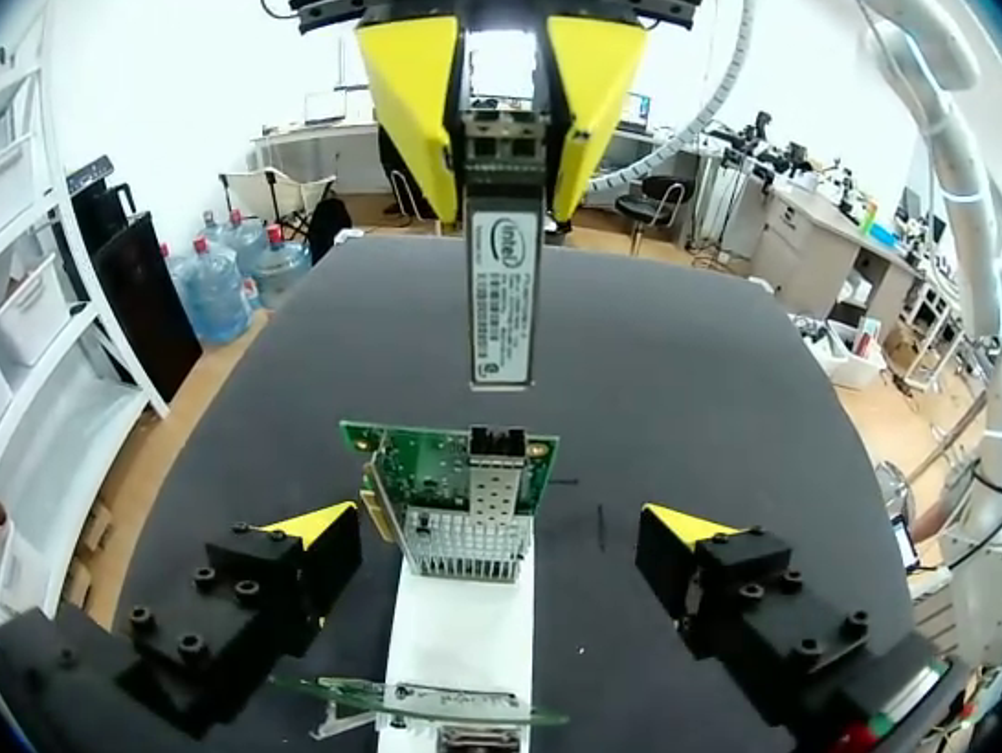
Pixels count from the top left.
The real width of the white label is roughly 13 mm.
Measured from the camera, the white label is 71 mm away.
